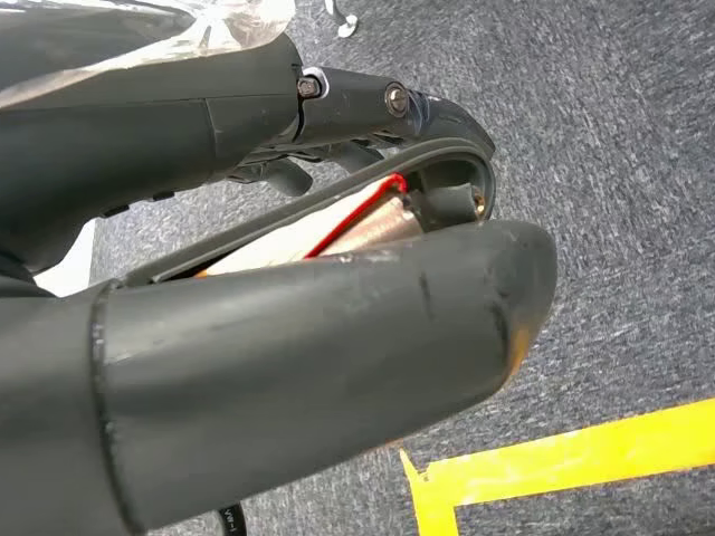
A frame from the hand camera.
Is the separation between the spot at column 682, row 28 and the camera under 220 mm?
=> No.
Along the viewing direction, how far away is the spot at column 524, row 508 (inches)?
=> Around 20.1 in.
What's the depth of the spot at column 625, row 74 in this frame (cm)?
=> Around 56.7 cm.
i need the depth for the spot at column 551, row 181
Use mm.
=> Around 587 mm.
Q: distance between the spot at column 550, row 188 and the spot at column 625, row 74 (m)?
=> Around 0.159 m.
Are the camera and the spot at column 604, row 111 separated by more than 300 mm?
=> Yes.
